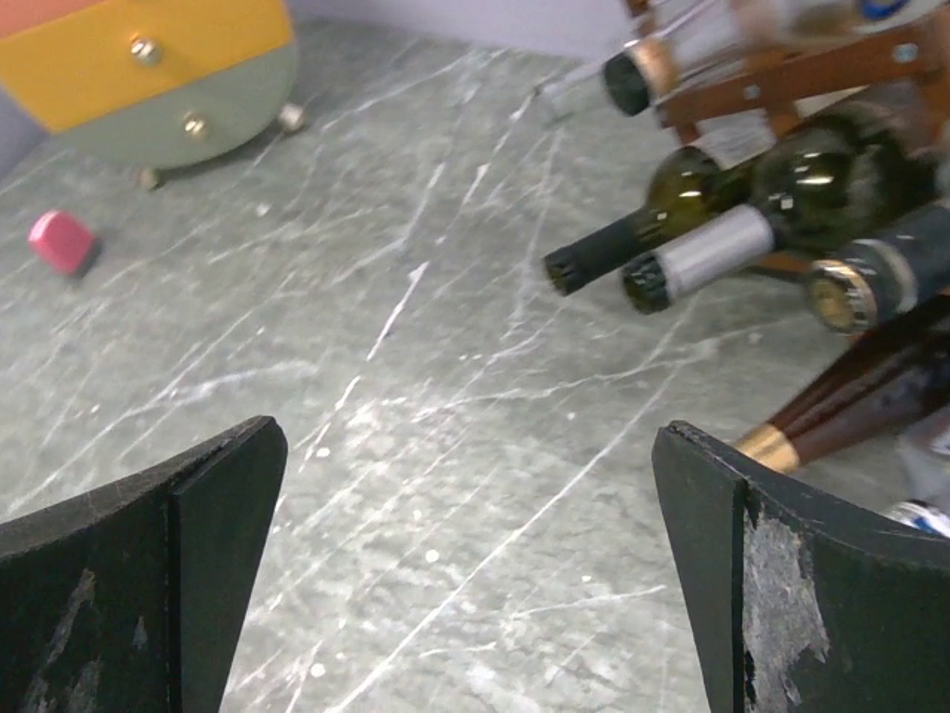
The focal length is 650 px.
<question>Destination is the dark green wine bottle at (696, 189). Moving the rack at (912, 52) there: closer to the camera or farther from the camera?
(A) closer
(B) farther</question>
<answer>B</answer>
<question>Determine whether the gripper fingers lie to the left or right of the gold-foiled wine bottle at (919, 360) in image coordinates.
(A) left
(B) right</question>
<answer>A</answer>
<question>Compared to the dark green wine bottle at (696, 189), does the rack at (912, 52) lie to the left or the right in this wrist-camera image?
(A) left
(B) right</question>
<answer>B</answer>
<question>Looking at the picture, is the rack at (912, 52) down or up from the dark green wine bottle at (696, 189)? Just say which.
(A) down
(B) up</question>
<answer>B</answer>
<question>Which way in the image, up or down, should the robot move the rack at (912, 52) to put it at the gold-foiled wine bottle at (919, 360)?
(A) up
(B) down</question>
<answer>B</answer>
